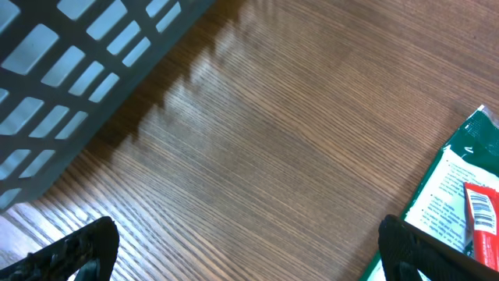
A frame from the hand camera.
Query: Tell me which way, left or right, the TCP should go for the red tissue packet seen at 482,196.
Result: My answer: right.
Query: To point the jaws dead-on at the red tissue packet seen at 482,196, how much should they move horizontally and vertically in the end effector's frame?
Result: It's 18.5 cm right and 5.5 cm down in the gripper's frame.
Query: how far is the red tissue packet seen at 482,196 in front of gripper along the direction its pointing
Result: Close to 8.9 cm.
